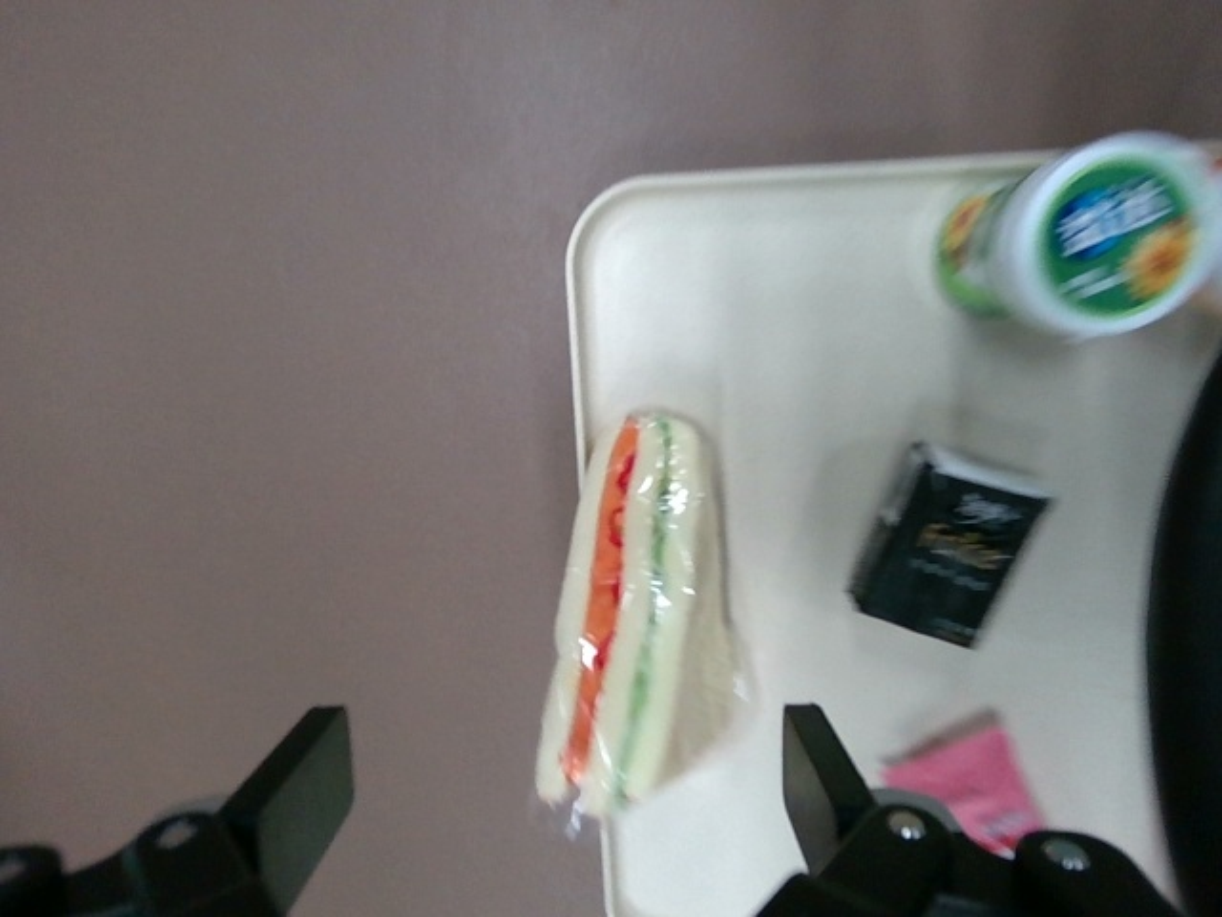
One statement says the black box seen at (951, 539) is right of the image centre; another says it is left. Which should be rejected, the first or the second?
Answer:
The second
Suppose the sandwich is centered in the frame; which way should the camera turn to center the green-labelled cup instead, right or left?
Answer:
Right
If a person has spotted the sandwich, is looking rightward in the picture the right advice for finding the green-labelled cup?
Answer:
Yes
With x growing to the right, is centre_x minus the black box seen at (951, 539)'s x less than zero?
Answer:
Yes
